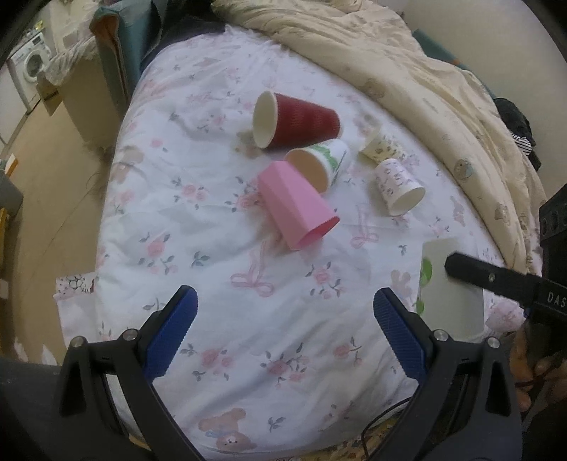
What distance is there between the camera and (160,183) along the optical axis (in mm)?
246

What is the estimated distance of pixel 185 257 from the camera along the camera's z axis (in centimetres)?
22.2

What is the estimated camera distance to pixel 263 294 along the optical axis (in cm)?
22.9

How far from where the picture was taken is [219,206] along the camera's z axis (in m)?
0.259

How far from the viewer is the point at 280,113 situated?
0.252 meters

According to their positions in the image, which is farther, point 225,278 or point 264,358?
point 225,278

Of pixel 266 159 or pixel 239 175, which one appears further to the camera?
pixel 266 159

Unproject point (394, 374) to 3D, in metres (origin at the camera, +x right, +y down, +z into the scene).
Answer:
(0.141, 0.189, 0.208)

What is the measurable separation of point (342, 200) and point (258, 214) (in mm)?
125

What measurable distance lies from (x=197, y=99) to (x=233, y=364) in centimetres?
40.2

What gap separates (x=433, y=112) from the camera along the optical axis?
0.379 metres

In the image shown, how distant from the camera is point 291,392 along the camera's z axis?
7.27 inches

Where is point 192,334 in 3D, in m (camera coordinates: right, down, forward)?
(-0.092, 0.108, 0.186)

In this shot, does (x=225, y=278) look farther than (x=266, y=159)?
No

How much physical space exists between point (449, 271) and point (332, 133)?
260 mm

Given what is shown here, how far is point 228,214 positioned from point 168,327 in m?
0.190

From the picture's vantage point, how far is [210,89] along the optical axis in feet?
1.099
